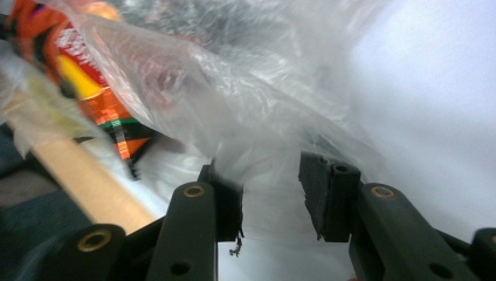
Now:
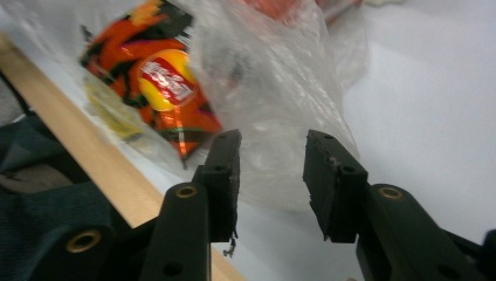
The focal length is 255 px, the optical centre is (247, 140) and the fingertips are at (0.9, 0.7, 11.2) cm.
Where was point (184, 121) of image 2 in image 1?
[118, 110]
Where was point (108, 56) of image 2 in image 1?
[22, 32]
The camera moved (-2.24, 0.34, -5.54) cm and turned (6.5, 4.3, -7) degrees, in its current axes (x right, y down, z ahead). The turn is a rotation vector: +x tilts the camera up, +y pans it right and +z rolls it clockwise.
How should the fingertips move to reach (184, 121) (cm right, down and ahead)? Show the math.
Same point in image 1: (118, 110)
Lens distortion: small
Without the rotation = (118, 110) rotated by (-6.5, -4.3, 7) degrees = (98, 121)
Parallax in x = 98 - 184 = -86 px
Pixels from centre = 98 - 247 = -149 px
Depth = (focal length * move right - pixels from centre * move ahead) / parallax = (255 * (-2.24) - (-149) * (-5.54)) / (-86) = (-571.2 - 825.46) / (-86) = -1396.66 / (-86) = 16.2 cm
Right of the camera = (x - centre x) * depth / focal length = (184 - 247) * 16.2 / 255 = -4.0 cm
Down from the camera = (y - centre y) * depth / focal length = (121 - 140) * 16.2 / 255 = -1.2 cm
Offset = (right, down, depth) - fingertips = (-4.0, -1.2, 16.2) - (0.9, 0.7, 11.2) = (-4.9, -1.9, 5.0) cm
Between the fingers? no
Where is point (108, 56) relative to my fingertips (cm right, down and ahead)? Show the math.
Same point in image 1: (22, 32)
Lens distortion: small
Without the rotation = (22, 32) rotated by (-6.5, -4.3, 7) degrees = (12, 31)
Parallax in x = 12 - 108 = -96 px
Pixels from centre = 12 - 247 = -235 px
Depth = (focal length * move right - pixels from centre * move ahead) / parallax = (255 * (-2.24) - (-235) * (-5.54)) / (-96) = (-571.2 - 1301.9) / (-96) = -1873.1 / (-96) = 19.5 cm
Right of the camera ~ -10.8 cm
Down from the camera ~ -6.4 cm
Offset = (right, down, depth) - fingertips = (-10.8, -6.4, 19.5) - (0.9, 0.7, 11.2) = (-11.7, -7.1, 8.3) cm
Between the fingers? no
